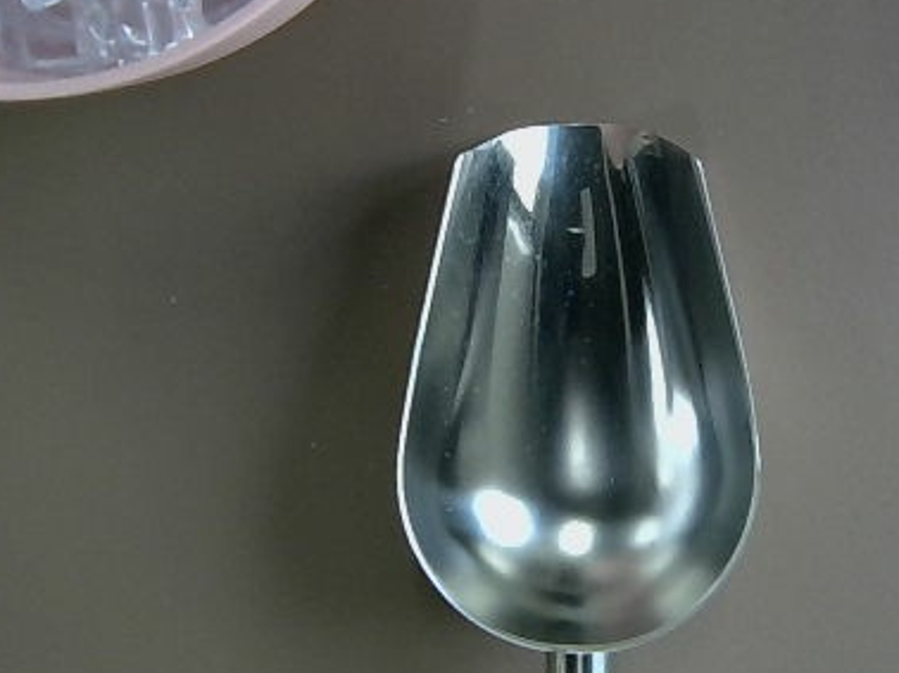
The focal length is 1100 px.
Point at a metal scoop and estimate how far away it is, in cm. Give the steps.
Position in the image: (581, 436)
Edge pixels: (400, 501), (752, 501)
Size in pixels = 752 - 400 = 352 px
True size ≈ 9.5 cm
Distance = focal length · true size / size in pixels = 1100 · 9.5 / 352 = 29.7 cm
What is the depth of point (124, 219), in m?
0.34
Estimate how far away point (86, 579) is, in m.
0.34
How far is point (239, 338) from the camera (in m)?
0.34
